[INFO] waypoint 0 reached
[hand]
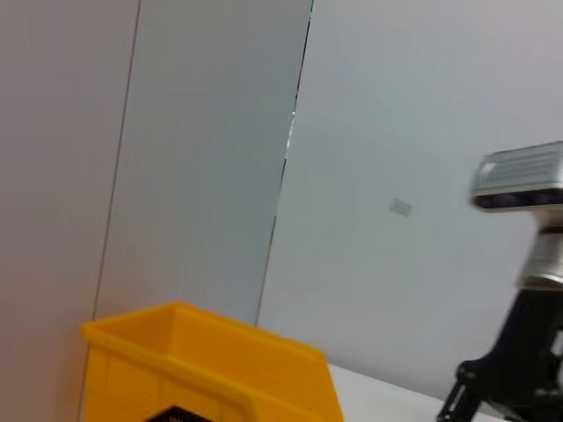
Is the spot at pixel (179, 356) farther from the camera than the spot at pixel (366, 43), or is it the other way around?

The spot at pixel (366, 43)

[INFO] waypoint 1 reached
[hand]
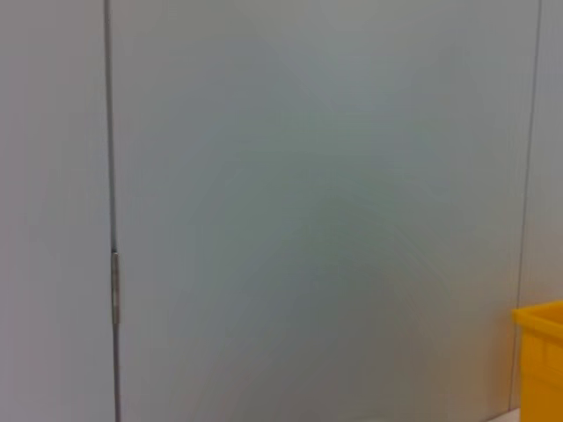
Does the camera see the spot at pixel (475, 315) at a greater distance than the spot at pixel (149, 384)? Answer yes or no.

Yes

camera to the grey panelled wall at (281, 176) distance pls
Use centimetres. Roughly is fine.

37 centimetres

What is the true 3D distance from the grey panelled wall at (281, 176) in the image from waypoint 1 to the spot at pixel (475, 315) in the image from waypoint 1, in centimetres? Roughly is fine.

25 centimetres

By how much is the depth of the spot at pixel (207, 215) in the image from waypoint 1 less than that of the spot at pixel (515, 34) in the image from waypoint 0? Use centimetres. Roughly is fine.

41 centimetres

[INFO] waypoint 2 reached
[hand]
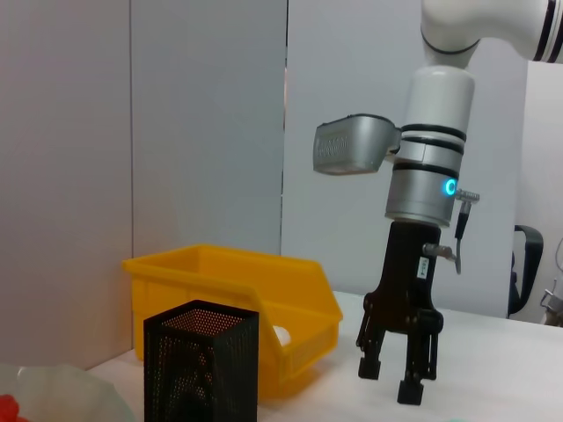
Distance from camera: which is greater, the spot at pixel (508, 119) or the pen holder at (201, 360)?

The spot at pixel (508, 119)

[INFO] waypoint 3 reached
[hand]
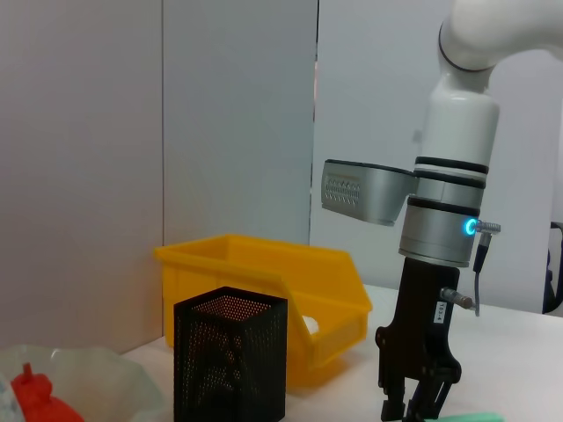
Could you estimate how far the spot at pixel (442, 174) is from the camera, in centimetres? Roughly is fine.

39 centimetres

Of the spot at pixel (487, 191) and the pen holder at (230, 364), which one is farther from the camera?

The spot at pixel (487, 191)

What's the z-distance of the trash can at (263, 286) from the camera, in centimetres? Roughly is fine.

54 centimetres

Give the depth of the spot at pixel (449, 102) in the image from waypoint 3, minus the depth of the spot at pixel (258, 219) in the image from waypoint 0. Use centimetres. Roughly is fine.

-43 centimetres

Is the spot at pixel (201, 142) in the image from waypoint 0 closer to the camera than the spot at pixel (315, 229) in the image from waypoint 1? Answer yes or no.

No

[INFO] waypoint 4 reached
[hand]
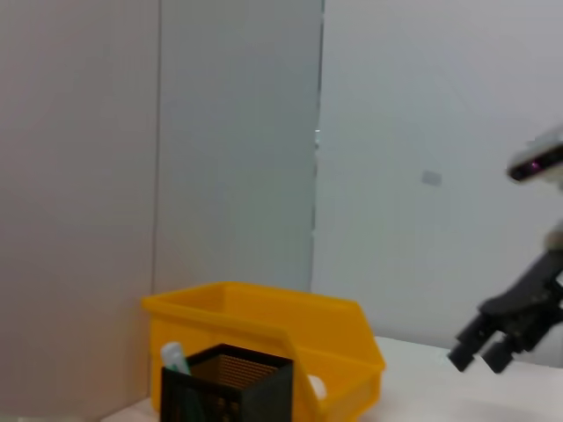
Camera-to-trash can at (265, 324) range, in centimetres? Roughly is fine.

47 centimetres

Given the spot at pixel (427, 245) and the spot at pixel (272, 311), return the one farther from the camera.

The spot at pixel (427, 245)

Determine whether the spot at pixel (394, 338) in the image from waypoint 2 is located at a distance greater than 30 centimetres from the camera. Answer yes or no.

Yes

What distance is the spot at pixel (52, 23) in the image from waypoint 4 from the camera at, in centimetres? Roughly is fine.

46 centimetres

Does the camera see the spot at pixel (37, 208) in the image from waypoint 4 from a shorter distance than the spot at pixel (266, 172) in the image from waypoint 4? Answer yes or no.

Yes

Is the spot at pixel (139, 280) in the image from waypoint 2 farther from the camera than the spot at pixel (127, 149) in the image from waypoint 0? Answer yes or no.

Yes

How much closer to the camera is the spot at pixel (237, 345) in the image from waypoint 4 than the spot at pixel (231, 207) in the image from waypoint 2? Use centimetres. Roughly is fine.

35 centimetres

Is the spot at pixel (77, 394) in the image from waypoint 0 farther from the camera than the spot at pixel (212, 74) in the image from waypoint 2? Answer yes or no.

No

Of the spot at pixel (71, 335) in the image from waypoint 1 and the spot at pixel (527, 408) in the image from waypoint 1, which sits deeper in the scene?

The spot at pixel (527, 408) in the image from waypoint 1

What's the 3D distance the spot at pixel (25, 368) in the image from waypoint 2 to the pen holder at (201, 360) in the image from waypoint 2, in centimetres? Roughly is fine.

17 centimetres

